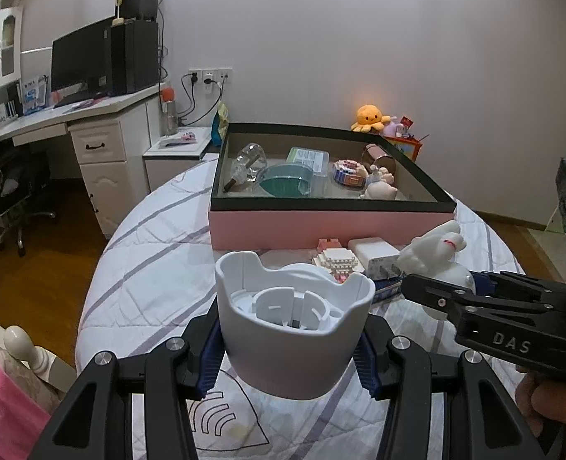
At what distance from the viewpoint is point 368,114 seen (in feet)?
3.82

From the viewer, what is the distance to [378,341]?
0.08 m

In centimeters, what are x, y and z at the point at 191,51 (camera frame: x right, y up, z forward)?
(-49.6, 95.9, 106.6)

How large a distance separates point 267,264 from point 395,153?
299 millimetres

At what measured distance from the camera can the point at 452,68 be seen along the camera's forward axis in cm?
106.2

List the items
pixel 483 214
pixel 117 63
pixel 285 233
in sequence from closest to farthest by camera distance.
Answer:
1. pixel 285 233
2. pixel 117 63
3. pixel 483 214

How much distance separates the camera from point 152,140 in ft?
3.67

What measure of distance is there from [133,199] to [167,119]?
48.3cm

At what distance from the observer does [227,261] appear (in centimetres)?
9.6

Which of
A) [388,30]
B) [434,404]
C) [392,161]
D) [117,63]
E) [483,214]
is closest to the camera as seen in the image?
[434,404]

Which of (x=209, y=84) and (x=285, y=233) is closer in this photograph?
(x=285, y=233)

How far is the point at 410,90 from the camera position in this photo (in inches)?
46.97

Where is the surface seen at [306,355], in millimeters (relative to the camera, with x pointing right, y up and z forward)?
(7, -39, 73)

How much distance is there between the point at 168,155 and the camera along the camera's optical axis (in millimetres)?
1061

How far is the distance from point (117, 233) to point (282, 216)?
0.19m

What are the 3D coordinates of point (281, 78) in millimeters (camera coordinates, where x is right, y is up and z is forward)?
(-8, 803, 1192)

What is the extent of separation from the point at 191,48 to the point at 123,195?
851mm

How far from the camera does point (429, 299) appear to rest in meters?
0.14

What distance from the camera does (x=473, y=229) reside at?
1.046ft

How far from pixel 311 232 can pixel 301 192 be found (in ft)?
0.16

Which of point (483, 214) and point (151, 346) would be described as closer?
point (151, 346)

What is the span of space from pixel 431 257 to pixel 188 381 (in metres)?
0.16

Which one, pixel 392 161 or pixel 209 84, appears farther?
pixel 209 84
